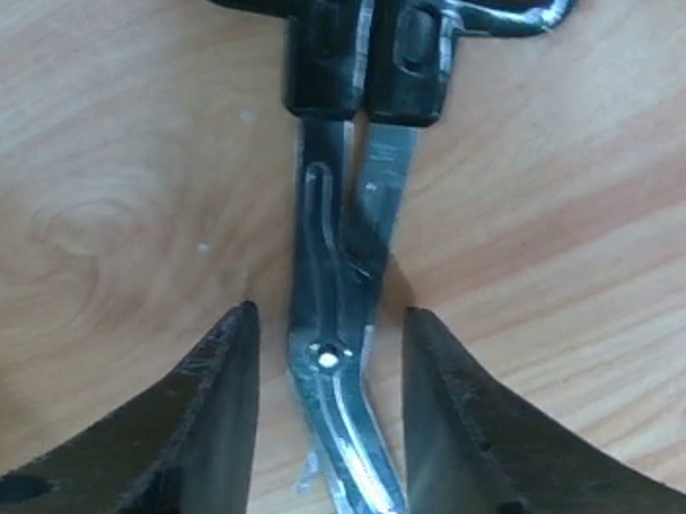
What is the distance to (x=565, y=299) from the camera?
0.155 m

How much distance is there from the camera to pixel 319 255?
0.474 feet

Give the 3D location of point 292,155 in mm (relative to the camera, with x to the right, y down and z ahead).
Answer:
(-8, -17, 138)

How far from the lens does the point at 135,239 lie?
0.471 ft

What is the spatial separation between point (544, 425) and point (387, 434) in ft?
0.246

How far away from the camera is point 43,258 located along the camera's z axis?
0.472ft

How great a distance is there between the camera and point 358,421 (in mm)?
161

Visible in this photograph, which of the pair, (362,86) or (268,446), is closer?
(362,86)

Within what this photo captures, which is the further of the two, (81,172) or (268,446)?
(268,446)

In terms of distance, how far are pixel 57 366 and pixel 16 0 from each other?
6.5 cm

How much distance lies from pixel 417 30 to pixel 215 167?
39 mm

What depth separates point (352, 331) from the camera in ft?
0.495

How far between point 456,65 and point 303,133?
0.087 feet

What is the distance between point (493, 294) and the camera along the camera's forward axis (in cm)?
15.3

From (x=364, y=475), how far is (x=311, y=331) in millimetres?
36

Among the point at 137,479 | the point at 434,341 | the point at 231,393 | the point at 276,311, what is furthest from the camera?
the point at 276,311

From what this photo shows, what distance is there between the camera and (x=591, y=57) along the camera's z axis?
0.440 ft

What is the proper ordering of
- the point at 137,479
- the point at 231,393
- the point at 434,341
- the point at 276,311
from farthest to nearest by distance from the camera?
1. the point at 276,311
2. the point at 434,341
3. the point at 231,393
4. the point at 137,479

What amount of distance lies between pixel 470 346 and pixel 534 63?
5.4 centimetres

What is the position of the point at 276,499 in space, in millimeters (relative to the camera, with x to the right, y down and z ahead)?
(-13, 49, 172)

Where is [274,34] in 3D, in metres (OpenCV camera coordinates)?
(-0.011, -0.034, 0.129)

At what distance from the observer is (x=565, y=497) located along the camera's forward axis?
0.239 ft

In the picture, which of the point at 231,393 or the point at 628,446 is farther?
the point at 628,446
